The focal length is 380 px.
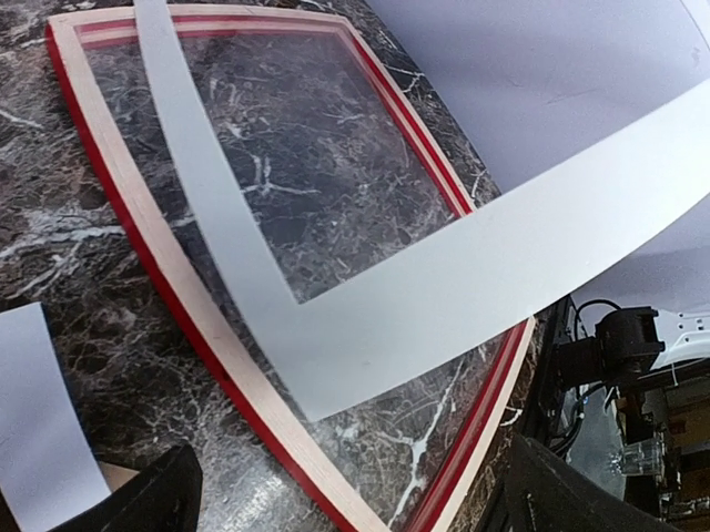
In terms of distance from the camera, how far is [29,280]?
5.33 inches

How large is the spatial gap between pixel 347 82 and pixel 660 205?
32.2 cm

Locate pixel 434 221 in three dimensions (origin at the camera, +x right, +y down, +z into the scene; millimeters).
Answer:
(89, -46, 376)

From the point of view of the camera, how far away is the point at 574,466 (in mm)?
427

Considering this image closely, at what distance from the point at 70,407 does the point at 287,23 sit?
0.366 metres

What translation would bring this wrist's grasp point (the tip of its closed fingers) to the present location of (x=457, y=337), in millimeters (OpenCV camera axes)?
(43, -26, 56)

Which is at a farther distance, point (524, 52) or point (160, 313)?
point (524, 52)

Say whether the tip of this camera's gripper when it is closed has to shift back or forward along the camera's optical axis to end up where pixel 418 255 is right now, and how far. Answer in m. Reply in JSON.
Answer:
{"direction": "forward", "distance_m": 0.059}

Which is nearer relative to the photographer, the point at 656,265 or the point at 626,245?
the point at 626,245

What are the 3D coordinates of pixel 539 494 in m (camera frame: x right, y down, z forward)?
(0.047, 0.055, 0.072)

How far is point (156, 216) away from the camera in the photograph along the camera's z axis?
0.565ft

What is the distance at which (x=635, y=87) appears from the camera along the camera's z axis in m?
0.411

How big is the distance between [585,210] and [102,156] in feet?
0.750

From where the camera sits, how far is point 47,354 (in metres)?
0.126

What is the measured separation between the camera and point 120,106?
19.4cm

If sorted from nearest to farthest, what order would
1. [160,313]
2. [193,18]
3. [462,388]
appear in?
[160,313]
[193,18]
[462,388]

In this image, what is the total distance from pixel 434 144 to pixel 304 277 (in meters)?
0.246

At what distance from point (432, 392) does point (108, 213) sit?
26.0 centimetres

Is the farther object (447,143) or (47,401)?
(447,143)

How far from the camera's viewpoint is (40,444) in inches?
4.39

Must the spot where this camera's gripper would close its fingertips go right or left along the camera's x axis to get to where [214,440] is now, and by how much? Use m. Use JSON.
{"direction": "left", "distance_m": 0.069}

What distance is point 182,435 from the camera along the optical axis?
0.531 ft

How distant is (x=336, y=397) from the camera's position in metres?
0.161

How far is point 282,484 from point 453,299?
0.137 meters

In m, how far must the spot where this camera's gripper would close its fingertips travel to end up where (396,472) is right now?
0.172

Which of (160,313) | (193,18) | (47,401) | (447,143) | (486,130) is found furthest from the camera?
(486,130)

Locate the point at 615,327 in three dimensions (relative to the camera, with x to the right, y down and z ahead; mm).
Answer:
(325, 73, 376)
